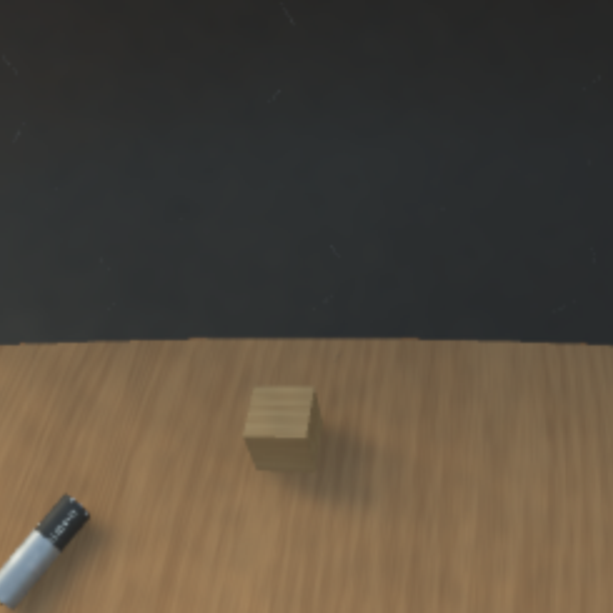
Along the viewing direction, how far away is the battery at x=38, y=551 in centimetres? Use a full sentence. Answer: The z-distance from the camera to the battery at x=38, y=551 is 25.2 centimetres.
Which is closer to where the photo was taken from, the point at x=26, y=466 or the point at x=481, y=223? Use a full sentence. Answer: The point at x=26, y=466 and the point at x=481, y=223 differ in depth, and the closer of them is the point at x=26, y=466.
When you look at this photo, can you tell me which of the two, the point at x=216, y=83 or the cube at x=283, y=429, is positioned farther away from the camera that took it? Use a full sentence. Answer: When the point at x=216, y=83 and the cube at x=283, y=429 are compared by camera distance, the farther is the point at x=216, y=83.
What is the depth value of the point at x=574, y=511 in centimetres? Use a full sentence. Answer: The distance from the camera to the point at x=574, y=511 is 24.6 centimetres.
Does the point at x=569, y=574 lie beyond 11 centimetres of the camera? Answer: yes
